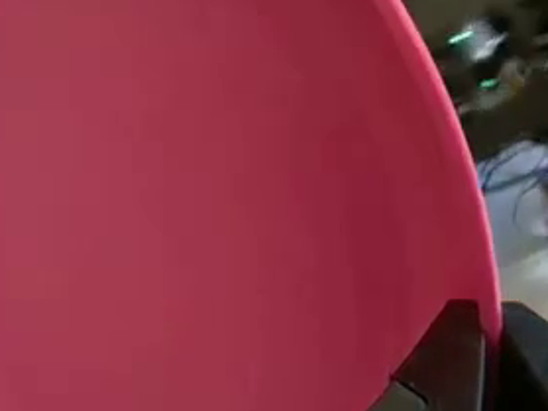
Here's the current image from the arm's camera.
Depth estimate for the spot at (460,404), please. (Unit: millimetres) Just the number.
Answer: 65
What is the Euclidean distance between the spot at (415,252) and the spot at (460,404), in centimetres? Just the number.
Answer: 6
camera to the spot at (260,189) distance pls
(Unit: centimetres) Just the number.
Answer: 14
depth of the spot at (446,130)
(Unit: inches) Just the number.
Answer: 4
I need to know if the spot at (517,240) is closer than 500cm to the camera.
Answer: Yes
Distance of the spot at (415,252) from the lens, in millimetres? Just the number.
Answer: 120
